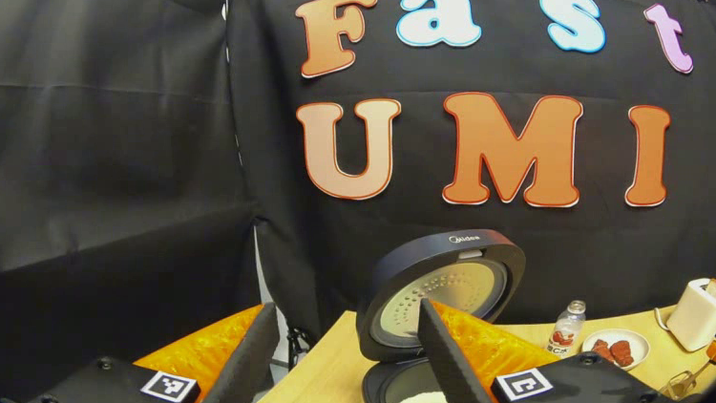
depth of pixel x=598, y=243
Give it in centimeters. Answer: 62.5 centimeters.
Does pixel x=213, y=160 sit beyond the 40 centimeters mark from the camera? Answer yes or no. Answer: Yes.
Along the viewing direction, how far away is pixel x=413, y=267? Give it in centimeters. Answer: 30.7 centimeters.
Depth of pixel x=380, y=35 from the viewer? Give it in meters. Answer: 0.725 meters.
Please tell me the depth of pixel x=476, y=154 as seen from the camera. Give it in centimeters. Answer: 69.5 centimeters.
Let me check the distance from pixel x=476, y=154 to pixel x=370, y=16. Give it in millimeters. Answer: 530 millimeters.
